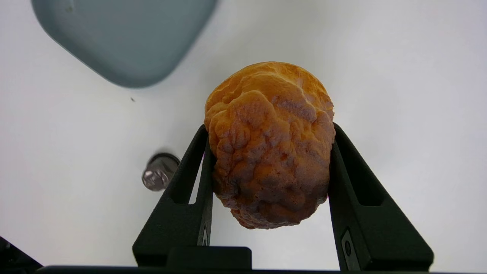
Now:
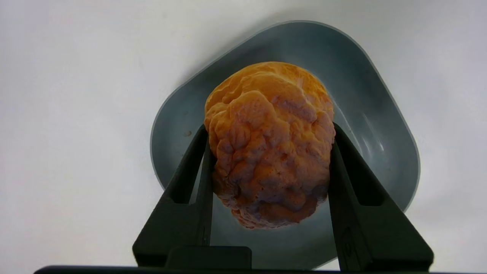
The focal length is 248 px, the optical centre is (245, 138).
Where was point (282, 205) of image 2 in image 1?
on the gripper
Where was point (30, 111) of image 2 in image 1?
out of view
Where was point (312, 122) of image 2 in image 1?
on the gripper
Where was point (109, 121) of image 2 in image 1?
[19, 29]
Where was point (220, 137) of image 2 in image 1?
on the gripper
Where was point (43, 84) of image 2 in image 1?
out of view
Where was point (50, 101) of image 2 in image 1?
out of view
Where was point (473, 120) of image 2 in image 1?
out of view
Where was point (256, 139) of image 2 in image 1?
moved
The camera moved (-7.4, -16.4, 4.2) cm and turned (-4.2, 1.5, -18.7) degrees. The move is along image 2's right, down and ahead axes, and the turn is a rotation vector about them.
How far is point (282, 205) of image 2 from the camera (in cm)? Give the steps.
In image 1: it moves with the camera, so can't triangulate
Depth by eye ≈ 9.9 cm
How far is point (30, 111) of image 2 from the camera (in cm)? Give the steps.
In image 1: out of view, so can't triangulate
Depth by eye ≈ 16.6 cm
